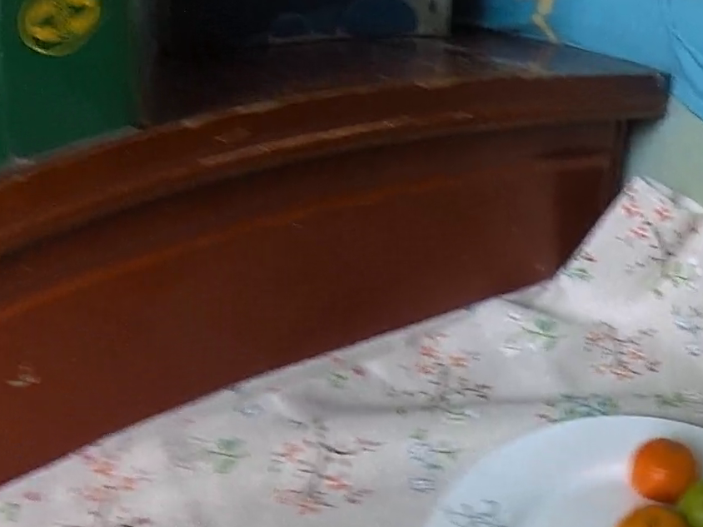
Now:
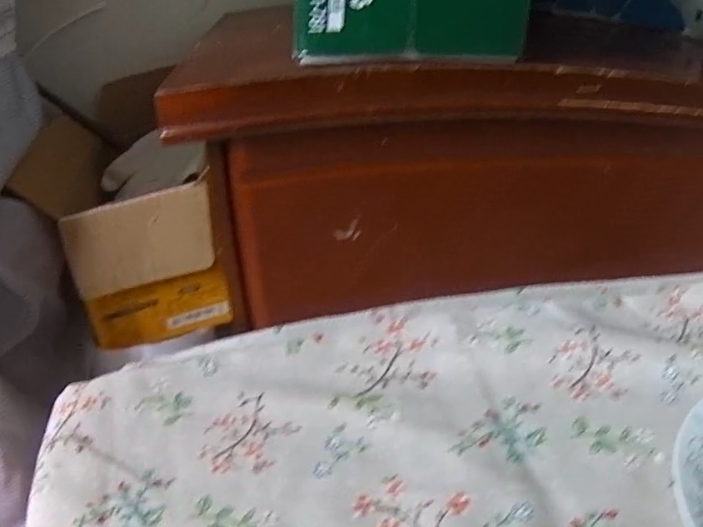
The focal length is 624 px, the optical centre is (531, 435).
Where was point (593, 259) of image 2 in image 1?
[316, 329]
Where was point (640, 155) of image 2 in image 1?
[334, 194]
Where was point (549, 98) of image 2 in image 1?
[187, 162]
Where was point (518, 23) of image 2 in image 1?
[128, 83]
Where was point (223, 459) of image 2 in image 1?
out of view
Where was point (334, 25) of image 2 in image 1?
out of view
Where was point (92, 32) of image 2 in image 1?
out of view
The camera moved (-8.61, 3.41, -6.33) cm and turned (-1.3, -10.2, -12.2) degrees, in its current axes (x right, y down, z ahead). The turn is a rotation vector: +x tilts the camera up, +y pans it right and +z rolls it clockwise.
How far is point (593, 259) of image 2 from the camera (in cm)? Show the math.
In image 1: (316, 329)
Lens distortion: too large to triangulate
Estimated depth ≈ 40.8 cm
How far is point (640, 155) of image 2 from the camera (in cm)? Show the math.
In image 1: (334, 194)
Lens distortion: too large to triangulate
Estimated depth ≈ 35.3 cm
